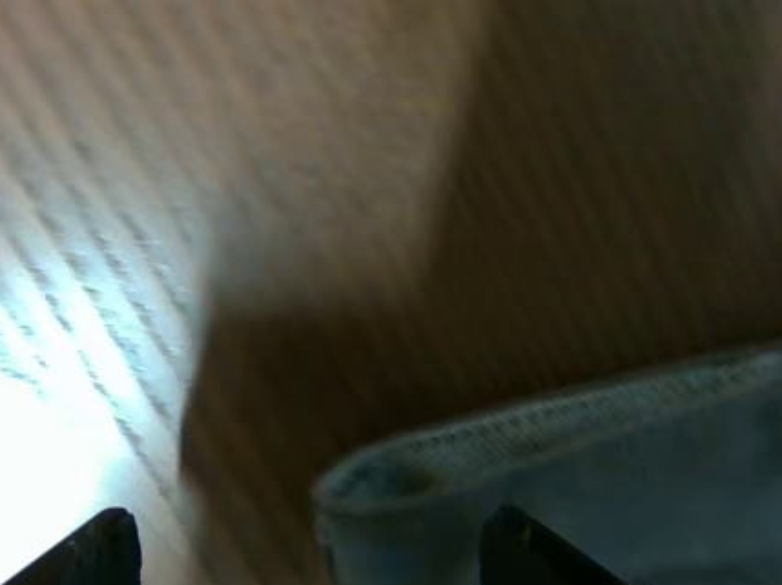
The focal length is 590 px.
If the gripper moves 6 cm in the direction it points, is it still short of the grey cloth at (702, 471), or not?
no
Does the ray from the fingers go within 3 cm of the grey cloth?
no
